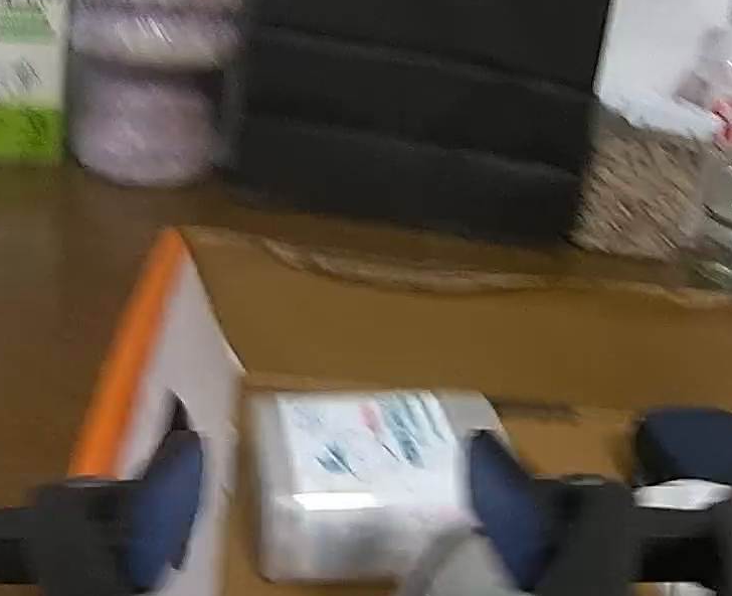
The dark pouch at x=695, y=444 is how far from the camera?
Somewhere near 29.3 cm.
quick check: the milk carton at x=26, y=31 or the point at x=378, y=537 closer to cam?
Looks like the point at x=378, y=537.
Is the black paper bag at x=433, y=21 at a shallower depth than the white tissue pack at x=358, y=474?
nope
Camera-to-point at x=22, y=460 range?
That's 26.0 cm.
Checking: how far is the point at x=520, y=366 from my camera right now?
33.8 cm, roughly.
From this vantage point, how far off is the point at x=112, y=248?
It's 44.2 cm away.
